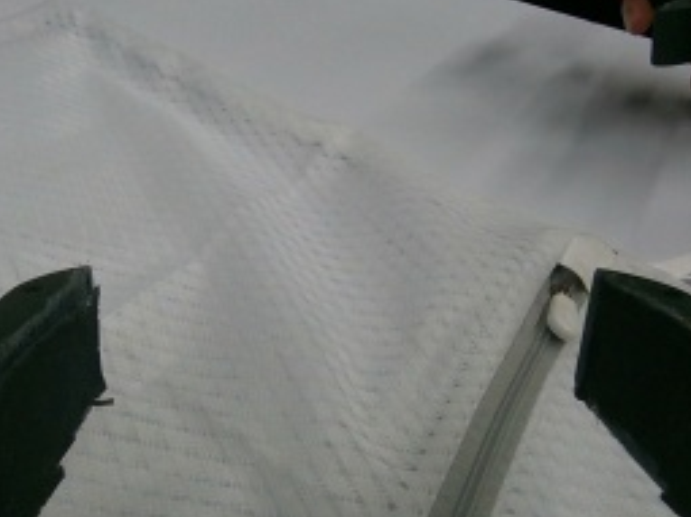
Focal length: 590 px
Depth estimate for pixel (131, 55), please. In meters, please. 0.288
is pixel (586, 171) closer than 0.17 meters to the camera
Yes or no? no
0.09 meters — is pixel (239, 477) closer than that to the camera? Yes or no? no
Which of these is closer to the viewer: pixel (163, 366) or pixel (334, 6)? pixel (163, 366)
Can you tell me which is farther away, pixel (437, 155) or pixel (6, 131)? pixel (437, 155)
